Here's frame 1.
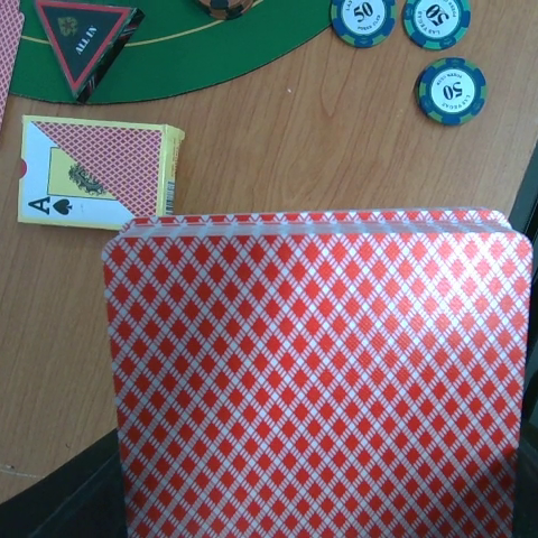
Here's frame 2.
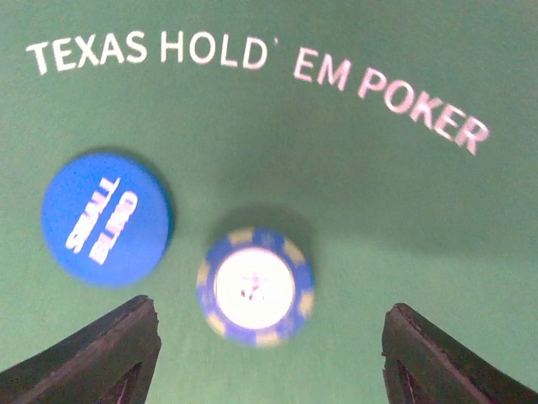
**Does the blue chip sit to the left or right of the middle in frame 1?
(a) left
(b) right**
b

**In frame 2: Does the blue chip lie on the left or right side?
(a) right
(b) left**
b

